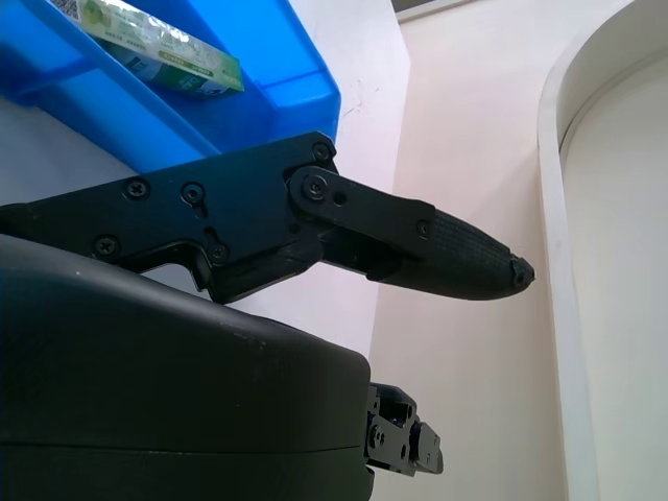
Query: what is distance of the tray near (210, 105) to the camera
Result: 31.3 cm.
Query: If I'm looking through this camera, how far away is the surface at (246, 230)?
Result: 8.3 cm.
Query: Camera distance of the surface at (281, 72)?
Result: 35.0 cm.
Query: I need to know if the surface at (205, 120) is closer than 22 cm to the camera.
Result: Nope.
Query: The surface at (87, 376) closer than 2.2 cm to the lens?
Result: Nope.
